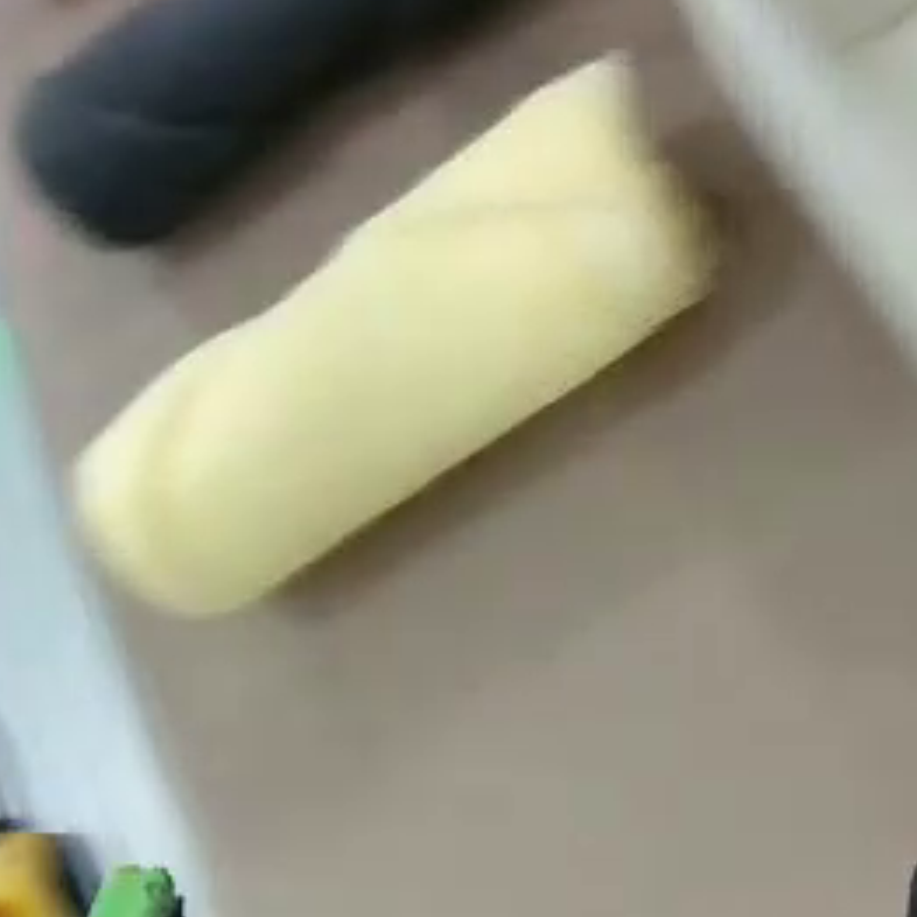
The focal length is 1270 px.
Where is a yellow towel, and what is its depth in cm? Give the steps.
Position in the image: (397, 344)
Endpoints: (326, 263), (468, 458)
Size in the image = √((468 − 326)² + (458 − 263)²) = 241 px
True size ≈ 7.5 cm
Depth = focal length × true size ÷ size in the image = 1270 × 7.5 ÷ 241 = 39.5 cm
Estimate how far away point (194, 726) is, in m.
0.456
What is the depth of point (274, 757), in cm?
43.9
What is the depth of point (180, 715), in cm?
45.9
